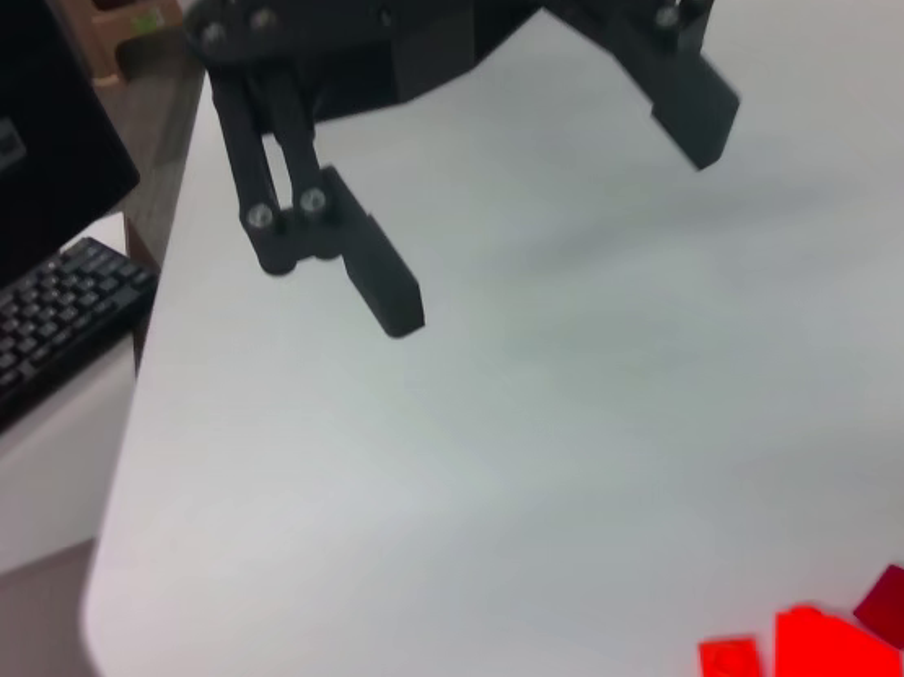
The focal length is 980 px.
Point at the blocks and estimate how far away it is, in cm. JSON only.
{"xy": [847, 659], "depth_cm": 25.8}
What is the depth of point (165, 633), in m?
0.332
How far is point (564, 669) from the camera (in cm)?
28.9
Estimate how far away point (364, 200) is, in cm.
46.4
